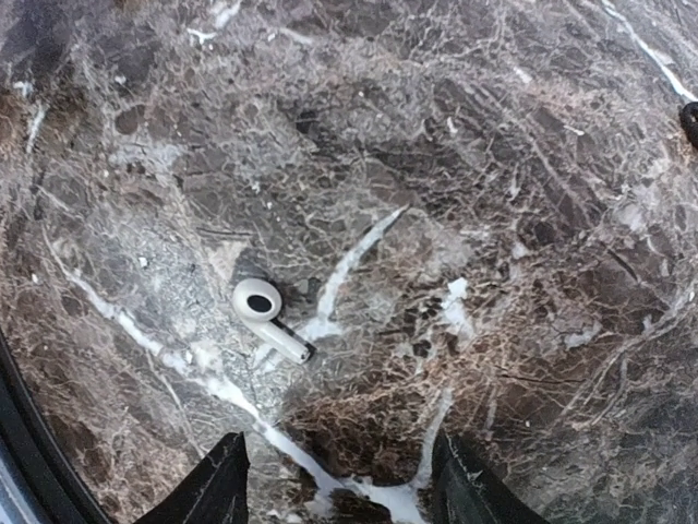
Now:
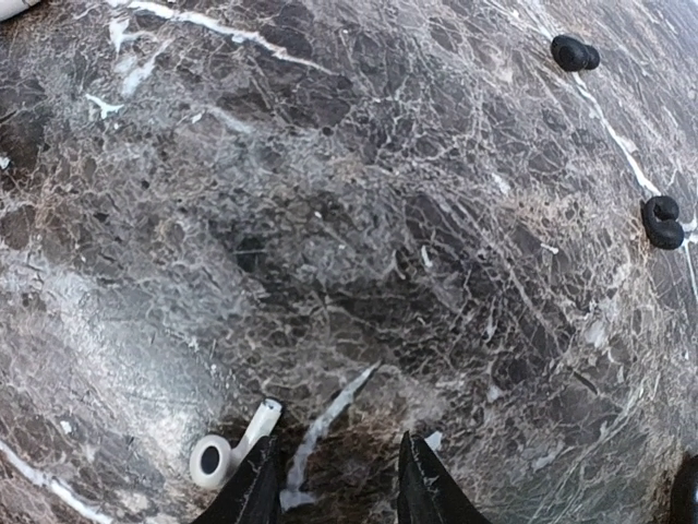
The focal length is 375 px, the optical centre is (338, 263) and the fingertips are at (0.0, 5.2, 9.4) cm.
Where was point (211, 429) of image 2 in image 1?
[260, 256]
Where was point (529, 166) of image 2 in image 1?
[551, 64]
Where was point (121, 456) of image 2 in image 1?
[182, 283]
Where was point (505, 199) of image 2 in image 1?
[527, 87]
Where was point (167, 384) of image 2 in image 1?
[230, 219]
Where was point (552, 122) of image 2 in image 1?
[576, 33]
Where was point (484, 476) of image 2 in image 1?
[512, 338]
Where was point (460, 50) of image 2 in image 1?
out of view
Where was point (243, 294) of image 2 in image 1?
[299, 149]
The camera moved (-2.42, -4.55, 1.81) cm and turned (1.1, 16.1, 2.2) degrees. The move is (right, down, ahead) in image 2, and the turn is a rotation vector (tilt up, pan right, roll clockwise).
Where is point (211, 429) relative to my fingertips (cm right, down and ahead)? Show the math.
Match in image 1: (260, 256)
Lens distortion: too large to triangulate
Depth by eye ~ 9.5 cm
Right of the camera ~ -3.6 cm
Down from the camera ~ 4.7 cm
Offset = (right, down, depth) - fingertips = (-3.6, 4.7, 9.5) - (0.0, 5.2, 9.4) = (-3.6, -0.5, 0.1) cm
If I closed now, would that point be between the fingertips? maybe
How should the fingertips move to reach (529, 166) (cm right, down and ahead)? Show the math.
Match in image 1: (551, 64)
Lens distortion: too large to triangulate
Depth by eye ~ 12.4 cm
Right of the camera ~ 7.1 cm
Down from the camera ~ -3.6 cm
Offset = (right, down, depth) - fingertips = (7.1, -3.6, 12.4) - (0.0, 5.2, 9.4) = (7.1, -8.8, 3.0) cm
If I closed now, would that point be between the fingertips? no
